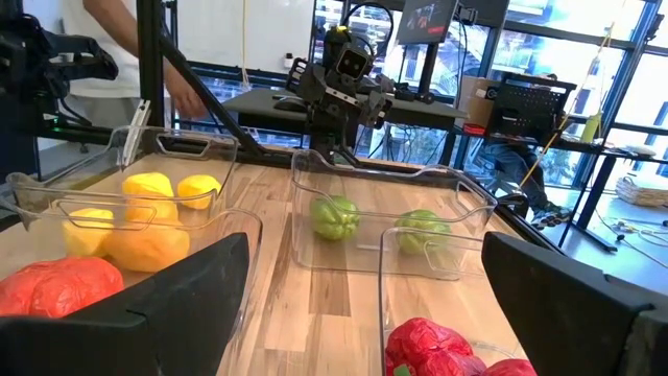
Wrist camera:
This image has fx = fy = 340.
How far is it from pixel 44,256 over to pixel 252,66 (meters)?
approx 3.294 m
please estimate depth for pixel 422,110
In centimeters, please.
The depth is 108.9 cm.
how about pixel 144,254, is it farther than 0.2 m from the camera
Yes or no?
yes
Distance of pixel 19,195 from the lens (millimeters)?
It's 307 mm away.
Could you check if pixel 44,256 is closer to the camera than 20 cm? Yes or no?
no
